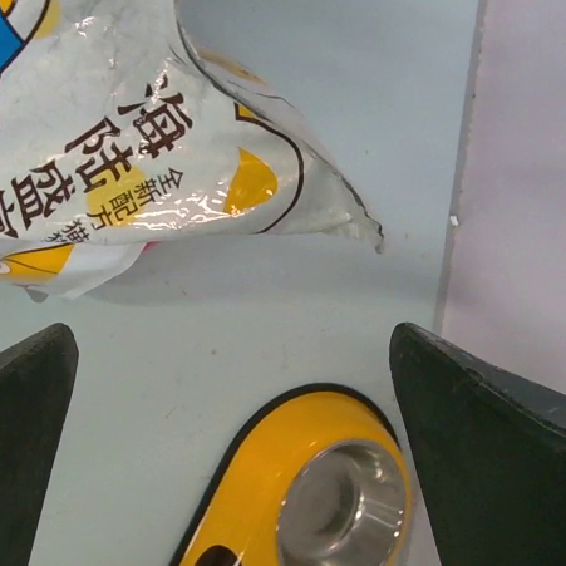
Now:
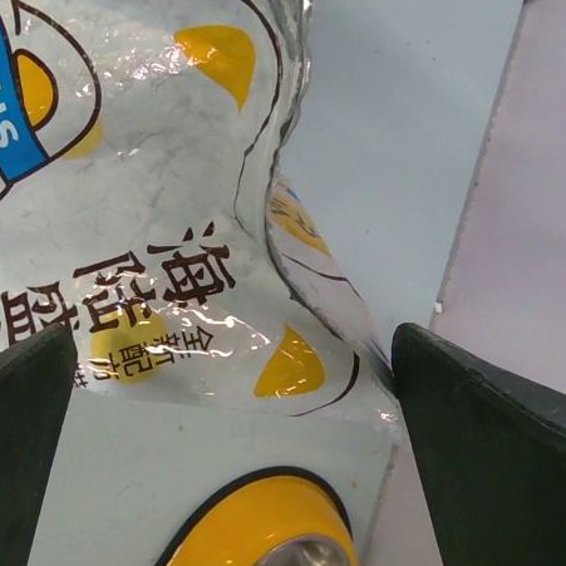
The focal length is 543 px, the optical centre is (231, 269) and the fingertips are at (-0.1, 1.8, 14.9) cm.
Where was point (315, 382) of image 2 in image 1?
[271, 191]
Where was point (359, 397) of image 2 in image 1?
[313, 200]
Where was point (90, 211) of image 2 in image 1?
[66, 85]
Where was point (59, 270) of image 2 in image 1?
[53, 148]
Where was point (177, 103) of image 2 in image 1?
out of view
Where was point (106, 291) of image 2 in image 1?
[92, 158]
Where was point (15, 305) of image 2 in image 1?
[23, 187]
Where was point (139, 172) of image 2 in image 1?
[96, 39]
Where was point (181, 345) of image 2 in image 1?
[158, 186]
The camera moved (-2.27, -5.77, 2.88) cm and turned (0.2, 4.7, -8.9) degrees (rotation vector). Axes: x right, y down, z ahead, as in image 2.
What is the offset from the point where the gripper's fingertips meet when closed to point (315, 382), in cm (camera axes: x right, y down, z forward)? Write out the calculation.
Match in image 1: (271, 191)
Lens distortion: small
Corrected for the turn = (271, 191) rotated by (-0.2, -4.7, 8.9) degrees = (238, 197)
Disparity in y = 197 - 382 = -185 px
Pixels from centre = 197 - 269 = -72 px
Depth = (focal length × move down - pixels from centre × move ahead) / disparity = (543 × (-5.77) - (-72) × 2.88) / (-185) = (-3133.11 - (-207.36)) / (-185) = -2925.75 / (-185) = 15.8 cm
Right of the camera = (x - centre x) × depth / focal length = (315 - 231) × 15.8 / 543 = 2.4 cm
Down from the camera = (y - centre y) × depth / focal length = (382 - 269) × 15.8 / 543 = 3.3 cm
Offset = (right, down, depth) - fingertips = (2.4, 3.3, 15.8) - (-0.1, 1.8, 14.9) = (2.5, 1.5, 0.9) cm
Would the fingertips close on that exact spot? maybe
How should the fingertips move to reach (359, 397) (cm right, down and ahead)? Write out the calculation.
Match in image 1: (313, 200)
Lens distortion: small
Corrected for the turn = (313, 200) rotated by (-0.2, -4.7, 8.9) degrees = (277, 213)
Disparity in y = 213 - 397 = -184 px
Pixels from centre = 213 - 269 = -56 px
Depth = (focal length × move down - pixels from centre × move ahead) / disparity = (543 × (-5.77) - (-56) × 2.88) / (-184) = (-3133.11 - (-161.28)) / (-184) = -2971.83 / (-184) = 16.2 cm
Right of the camera = (x - centre x) × depth / focal length = (359 - 231) × 16.2 / 543 = 3.8 cm
Down from the camera = (y - centre y) × depth / focal length = (397 - 269) × 16.2 / 543 = 3.8 cm
Offset = (right, down, depth) - fingertips = (3.8, 3.8, 16.2) - (-0.1, 1.8, 14.9) = (3.9, 2.0, 1.3) cm
Would the fingertips close on that exact spot? no
